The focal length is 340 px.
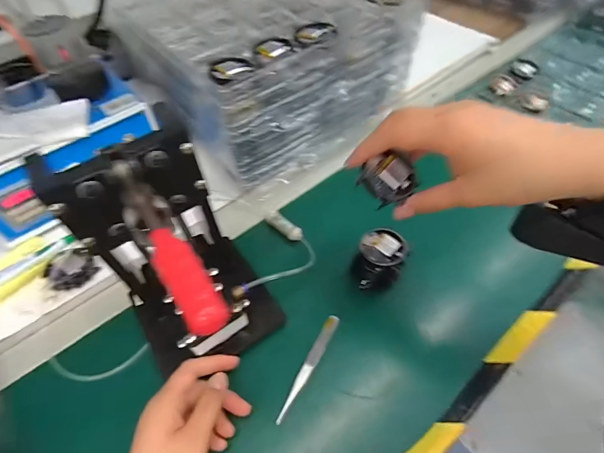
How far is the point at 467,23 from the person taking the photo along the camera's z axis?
85.9 centimetres

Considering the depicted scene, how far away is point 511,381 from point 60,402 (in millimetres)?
1091

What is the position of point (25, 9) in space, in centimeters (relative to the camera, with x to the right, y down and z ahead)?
(-30.7, -24.1, 36.0)

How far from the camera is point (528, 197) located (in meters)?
0.211

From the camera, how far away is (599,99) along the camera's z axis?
0.605m

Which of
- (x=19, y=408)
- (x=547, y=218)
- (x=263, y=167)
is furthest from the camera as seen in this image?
(x=263, y=167)

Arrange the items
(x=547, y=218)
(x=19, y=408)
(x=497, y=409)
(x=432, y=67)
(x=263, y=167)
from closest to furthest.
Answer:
(x=547, y=218)
(x=19, y=408)
(x=263, y=167)
(x=432, y=67)
(x=497, y=409)

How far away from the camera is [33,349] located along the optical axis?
343mm

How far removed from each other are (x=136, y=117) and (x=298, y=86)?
0.206 metres

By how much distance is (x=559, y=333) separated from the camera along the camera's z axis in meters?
1.042

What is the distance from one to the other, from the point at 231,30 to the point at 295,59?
12.7 centimetres

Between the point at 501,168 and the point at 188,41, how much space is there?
0.382m

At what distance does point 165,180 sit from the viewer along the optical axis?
223mm

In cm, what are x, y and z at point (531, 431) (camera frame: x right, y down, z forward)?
(60.3, 54.1, 93.5)

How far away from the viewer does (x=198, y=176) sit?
0.249 m

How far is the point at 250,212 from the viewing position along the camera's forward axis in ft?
1.495

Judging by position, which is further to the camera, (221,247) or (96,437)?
(221,247)

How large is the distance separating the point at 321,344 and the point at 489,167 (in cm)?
22.8

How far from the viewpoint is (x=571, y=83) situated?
64.0cm

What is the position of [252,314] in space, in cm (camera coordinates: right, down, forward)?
(-5.2, 9.0, 34.7)

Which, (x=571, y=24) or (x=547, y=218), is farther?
(x=571, y=24)

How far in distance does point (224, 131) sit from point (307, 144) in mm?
129

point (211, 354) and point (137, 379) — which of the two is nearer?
point (211, 354)
